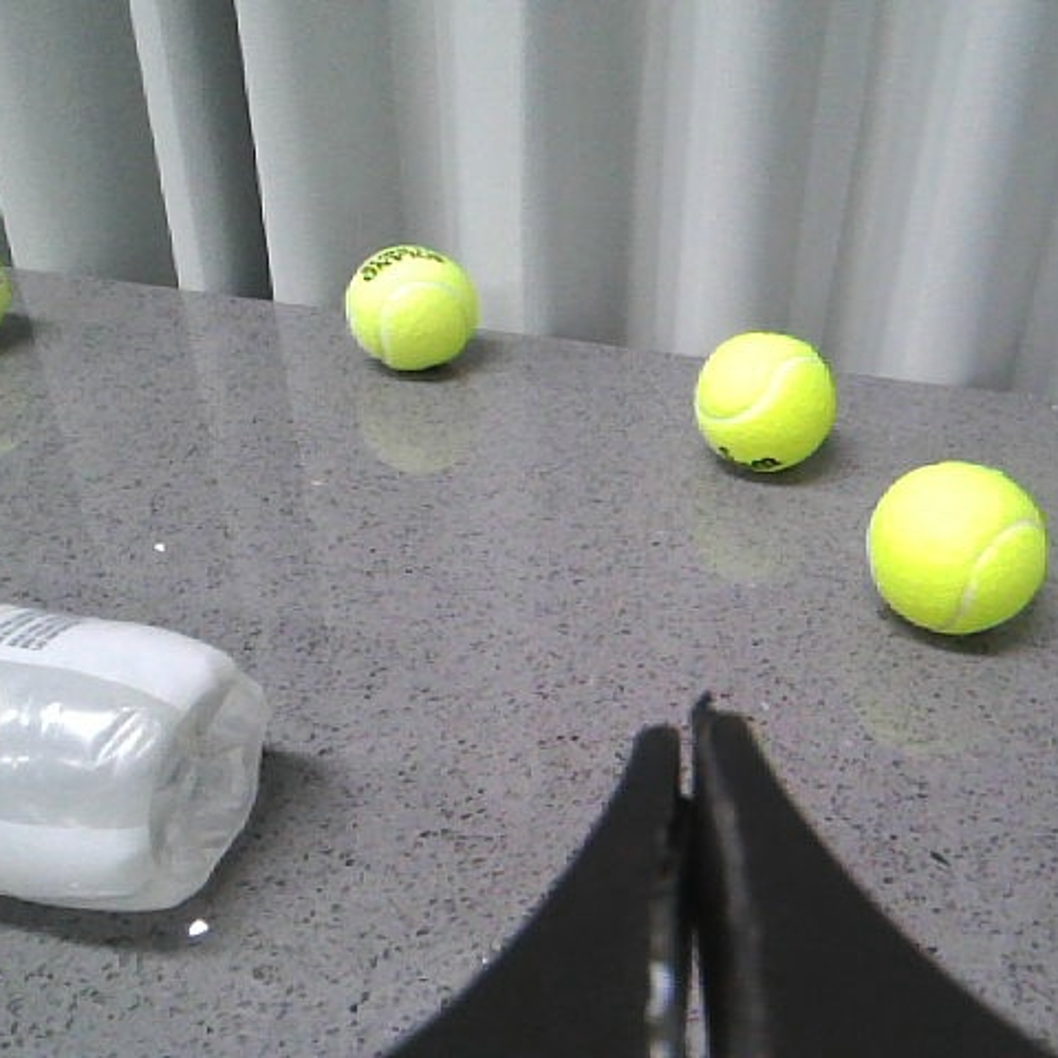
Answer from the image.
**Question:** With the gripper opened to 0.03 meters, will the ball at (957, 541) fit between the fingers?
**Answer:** Nope

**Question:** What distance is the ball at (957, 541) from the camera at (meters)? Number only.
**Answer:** 0.395

